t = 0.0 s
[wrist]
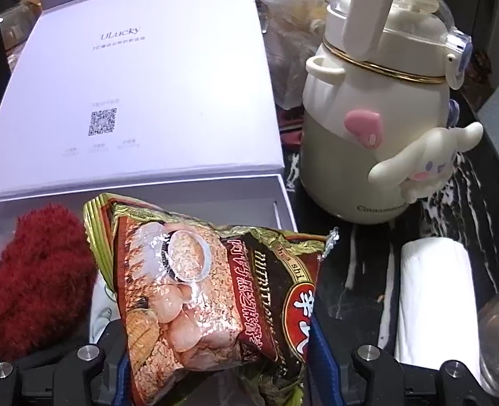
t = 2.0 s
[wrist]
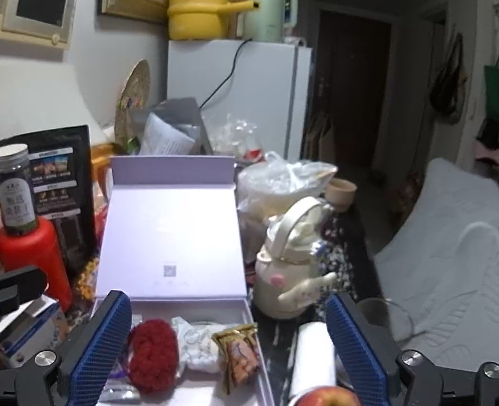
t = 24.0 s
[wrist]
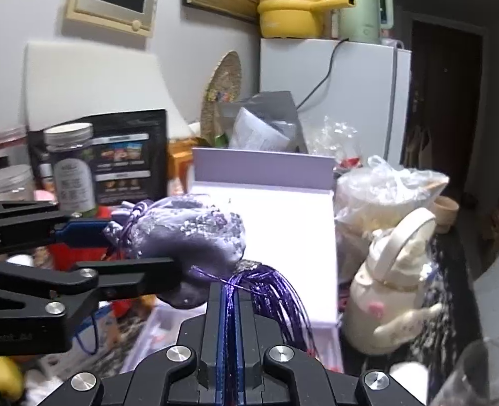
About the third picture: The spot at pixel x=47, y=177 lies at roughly 0.398 m from the camera.
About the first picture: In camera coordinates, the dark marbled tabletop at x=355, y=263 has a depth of 0.199 m.
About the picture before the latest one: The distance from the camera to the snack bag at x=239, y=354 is 0.313 m.
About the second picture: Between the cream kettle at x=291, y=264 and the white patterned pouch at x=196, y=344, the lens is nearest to the white patterned pouch.
